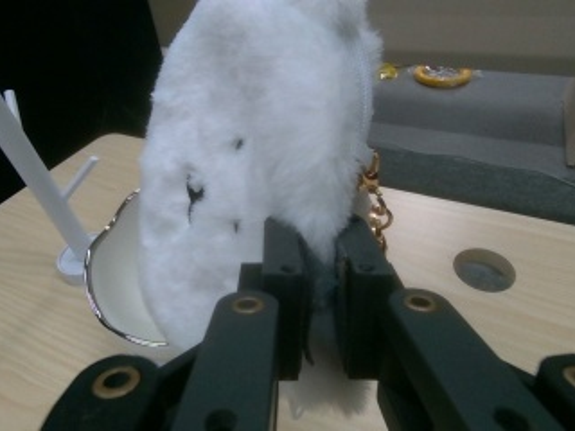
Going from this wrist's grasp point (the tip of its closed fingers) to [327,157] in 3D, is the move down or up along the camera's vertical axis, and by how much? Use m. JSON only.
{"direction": "up", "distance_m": 0.021}

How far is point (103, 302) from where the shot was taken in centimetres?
26.7

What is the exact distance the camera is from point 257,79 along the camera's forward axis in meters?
0.106

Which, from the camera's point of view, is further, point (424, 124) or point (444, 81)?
point (444, 81)

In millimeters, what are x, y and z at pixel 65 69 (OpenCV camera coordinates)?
(-591, -390, 1016)

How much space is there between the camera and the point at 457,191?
55.30 inches

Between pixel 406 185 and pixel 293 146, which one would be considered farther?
pixel 406 185

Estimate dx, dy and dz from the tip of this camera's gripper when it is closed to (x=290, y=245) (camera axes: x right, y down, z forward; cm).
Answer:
(-0.5, 0.0, -2.2)

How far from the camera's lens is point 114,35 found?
3.649ft

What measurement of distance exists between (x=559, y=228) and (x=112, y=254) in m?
0.393

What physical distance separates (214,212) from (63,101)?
3.664 ft

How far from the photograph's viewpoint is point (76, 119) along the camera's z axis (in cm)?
109.0

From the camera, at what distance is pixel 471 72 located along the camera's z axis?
203.3 centimetres

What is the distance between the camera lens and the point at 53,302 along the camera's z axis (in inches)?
14.12

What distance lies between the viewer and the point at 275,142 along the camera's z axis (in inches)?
3.98

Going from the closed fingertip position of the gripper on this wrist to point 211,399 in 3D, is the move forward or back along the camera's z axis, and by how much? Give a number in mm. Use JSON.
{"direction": "back", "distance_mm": 62}

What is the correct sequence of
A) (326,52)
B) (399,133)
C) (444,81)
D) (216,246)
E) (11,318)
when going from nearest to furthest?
(326,52) < (216,246) < (11,318) < (399,133) < (444,81)

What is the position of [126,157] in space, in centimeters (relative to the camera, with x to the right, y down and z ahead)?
(-22.8, -8.3, 54.5)

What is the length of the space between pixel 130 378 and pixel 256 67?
0.271 feet

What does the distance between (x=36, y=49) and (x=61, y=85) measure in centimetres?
10.7

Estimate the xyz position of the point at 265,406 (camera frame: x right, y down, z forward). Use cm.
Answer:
(-0.3, 2.5, 5.0)

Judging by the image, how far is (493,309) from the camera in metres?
0.313

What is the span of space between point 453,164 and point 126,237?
145.6cm

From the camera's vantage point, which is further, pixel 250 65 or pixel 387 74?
pixel 387 74

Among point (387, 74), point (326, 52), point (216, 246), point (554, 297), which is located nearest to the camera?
point (326, 52)

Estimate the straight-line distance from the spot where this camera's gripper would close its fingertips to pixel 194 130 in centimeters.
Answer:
5.9

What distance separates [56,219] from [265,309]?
342mm
